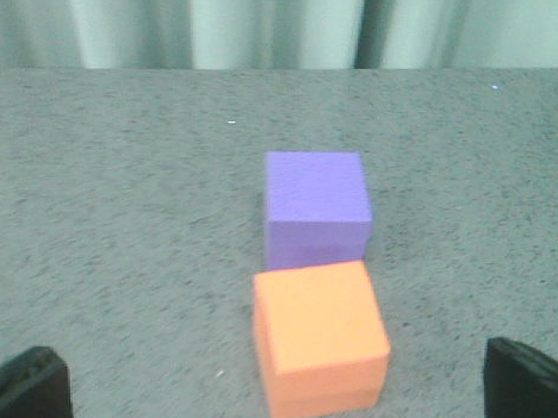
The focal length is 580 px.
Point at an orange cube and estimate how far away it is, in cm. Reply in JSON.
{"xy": [323, 347], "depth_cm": 28.1}
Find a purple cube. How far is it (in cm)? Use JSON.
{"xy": [317, 200], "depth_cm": 34.6}
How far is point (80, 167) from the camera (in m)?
0.44
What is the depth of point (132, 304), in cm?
36.3
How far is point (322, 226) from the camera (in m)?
0.34
